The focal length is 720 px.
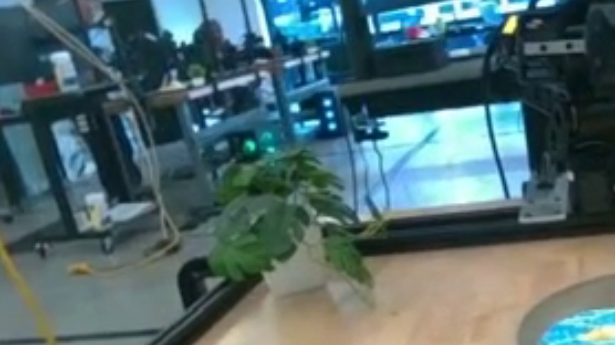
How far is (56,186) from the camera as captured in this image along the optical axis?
13.621 feet

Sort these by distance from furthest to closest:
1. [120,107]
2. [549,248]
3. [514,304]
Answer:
1. [120,107]
2. [549,248]
3. [514,304]

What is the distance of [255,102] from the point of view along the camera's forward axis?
169.97 inches

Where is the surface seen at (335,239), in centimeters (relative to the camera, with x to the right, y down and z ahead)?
(2.8, 6.3, 67.7)

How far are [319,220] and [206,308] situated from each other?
134 mm

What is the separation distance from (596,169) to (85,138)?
3.757 m

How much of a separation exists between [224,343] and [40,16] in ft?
13.585

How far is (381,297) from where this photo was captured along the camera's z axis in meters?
0.664

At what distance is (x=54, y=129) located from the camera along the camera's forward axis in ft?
13.716

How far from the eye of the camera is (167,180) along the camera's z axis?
4261 mm

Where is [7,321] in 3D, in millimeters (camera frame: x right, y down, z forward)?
(-1309, 681, 3493)

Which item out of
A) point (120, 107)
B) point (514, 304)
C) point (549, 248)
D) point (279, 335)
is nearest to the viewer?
point (514, 304)

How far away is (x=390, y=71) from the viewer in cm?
129.1

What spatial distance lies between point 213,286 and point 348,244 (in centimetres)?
15.6

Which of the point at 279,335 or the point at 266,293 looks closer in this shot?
the point at 279,335

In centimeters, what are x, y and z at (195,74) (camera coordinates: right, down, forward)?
(-59.9, -54.5, 438.5)

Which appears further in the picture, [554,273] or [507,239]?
[507,239]

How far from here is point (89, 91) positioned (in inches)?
163.87

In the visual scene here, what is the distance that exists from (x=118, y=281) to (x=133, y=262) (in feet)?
0.882

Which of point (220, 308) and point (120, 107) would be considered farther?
point (120, 107)

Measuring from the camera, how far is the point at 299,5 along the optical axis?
448.0cm

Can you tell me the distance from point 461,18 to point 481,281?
0.902 metres

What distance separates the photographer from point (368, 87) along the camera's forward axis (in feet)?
4.228
